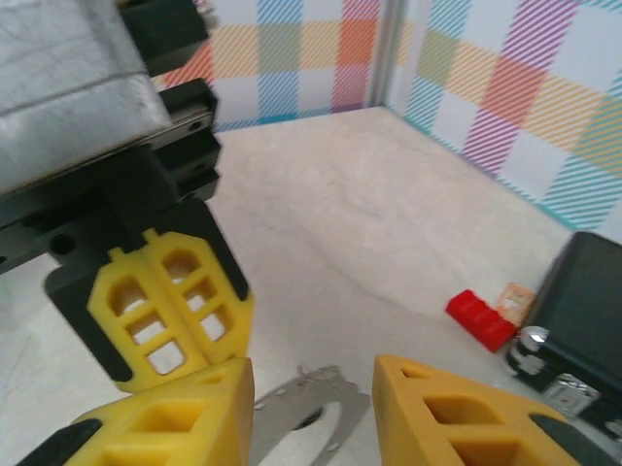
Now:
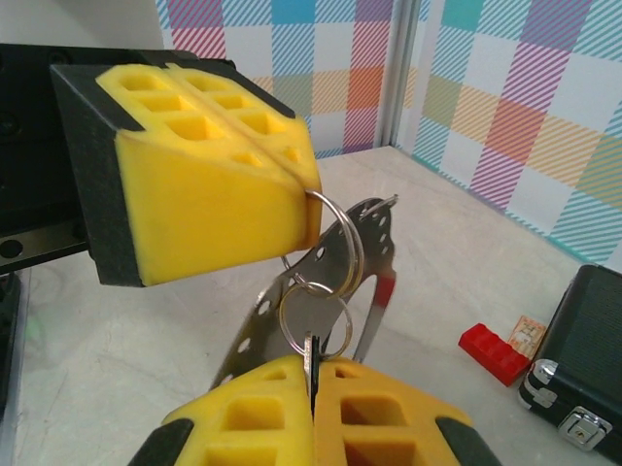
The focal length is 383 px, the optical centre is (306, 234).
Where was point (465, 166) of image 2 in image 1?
[458, 129]
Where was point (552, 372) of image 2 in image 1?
[543, 339]
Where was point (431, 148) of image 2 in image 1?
[424, 109]
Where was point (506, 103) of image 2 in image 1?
[505, 61]
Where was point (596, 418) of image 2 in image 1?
[583, 386]
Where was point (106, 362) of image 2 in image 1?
hidden
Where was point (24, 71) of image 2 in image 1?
moved
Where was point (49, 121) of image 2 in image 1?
moved
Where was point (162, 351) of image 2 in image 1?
hidden
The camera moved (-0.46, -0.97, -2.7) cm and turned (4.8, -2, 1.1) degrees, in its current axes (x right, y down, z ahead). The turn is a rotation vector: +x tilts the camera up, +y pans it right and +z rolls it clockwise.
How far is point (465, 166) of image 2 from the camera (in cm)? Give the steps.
In image 1: (458, 129)
Lens distortion: small
With the camera's turn undone = (458, 129) rotated by (-4.8, 2, -1.1) degrees = (469, 159)
Shift in y = 159 - 166 = -7 px, too small to triangulate
Depth ≈ 74.8 cm
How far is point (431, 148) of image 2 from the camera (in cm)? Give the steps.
In image 1: (424, 109)
Lens distortion: small
With the camera's turn undone = (424, 109) rotated by (-4.8, 2, -1.1) degrees = (434, 140)
Shift in y = 140 - 148 = -8 px, too small to triangulate
Depth ≈ 81.7 cm
